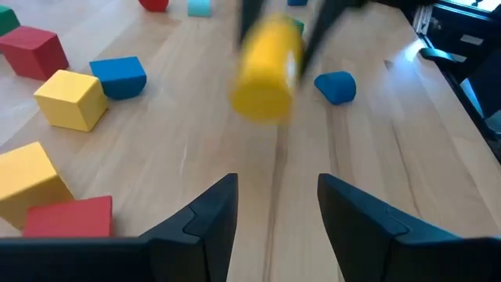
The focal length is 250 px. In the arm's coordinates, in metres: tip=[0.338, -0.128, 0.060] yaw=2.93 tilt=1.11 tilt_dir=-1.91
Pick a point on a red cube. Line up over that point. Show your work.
Red cube: pixel (75, 218)
Spot straight below the gripper: (243, 246)
Gap right in the picture: about -0.092 m
Gap up in the picture: about 0.000 m
Picture right, in the arm's axes = (cos(yaw), sin(yaw)) = (cos(2.93), sin(2.93)) = (-0.978, 0.210)
Picture up, in the arm's axes = (-sin(yaw), cos(yaw)) = (-0.210, -0.978)
Move = gap right * picture right + gap up * picture up = -0.092 * (-0.978, 0.210) + 0.000 * (-0.210, -0.978) = (0.090, -0.019) m
Target = tip + move = (0.338, -0.128) + (0.090, -0.019) = (0.428, -0.147) m
Distance to move = sqrt(0.090^2 + (-0.019)^2) = 0.092 m
Lined up before the move (within 0.02 m)? 0.092 >= 0.02, so no
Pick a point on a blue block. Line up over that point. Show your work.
Blue block: pixel (120, 74)
Spot straight below the gripper: (243, 246)
Gap right in the picture: about -0.110 m
Gap up in the picture: about 0.123 m
Picture right, in the arm's axes = (cos(yaw), sin(yaw)) = (cos(2.93), sin(2.93)) = (-0.978, 0.210)
Picture up, in the arm's axes = (-sin(yaw), cos(yaw)) = (-0.210, -0.978)
Move = gap right * picture right + gap up * picture up = -0.110 * (-0.978, 0.210) + 0.123 * (-0.210, -0.978) = (0.082, -0.143) m
Target = tip + move = (0.338, -0.128) + (0.082, -0.143) = (0.420, -0.271) m
Distance to move = sqrt(0.082^2 + (-0.143)^2) = 0.165 m
Lined up before the move (within 0.02 m)? 0.165 >= 0.02, so no
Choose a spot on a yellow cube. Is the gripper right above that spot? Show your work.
Yellow cube: pixel (70, 97)
Spot straight below the gripper: (243, 246)
Gap right in the picture: about -0.127 m
Gap up in the picture: about 0.079 m
Picture right, in the arm's axes = (cos(yaw), sin(yaw)) = (cos(2.93), sin(2.93)) = (-0.978, 0.210)
Picture up, in the arm's axes = (-sin(yaw), cos(yaw)) = (-0.210, -0.978)
Move = gap right * picture right + gap up * picture up = -0.127 * (-0.978, 0.210) + 0.079 * (-0.210, -0.978) = (0.108, -0.104) m
Target = tip + move = (0.338, -0.128) + (0.108, -0.104) = (0.446, -0.232) m
Distance to move = sqrt(0.108^2 + (-0.104)^2) = 0.150 m
Lined up (within 0.02 m)? 0.150 >= 0.02, so no
